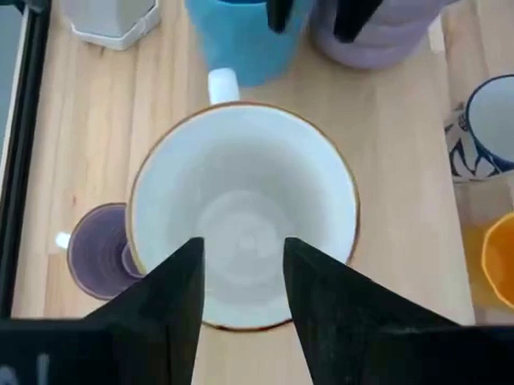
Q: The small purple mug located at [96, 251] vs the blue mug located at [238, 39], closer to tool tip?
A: The blue mug.
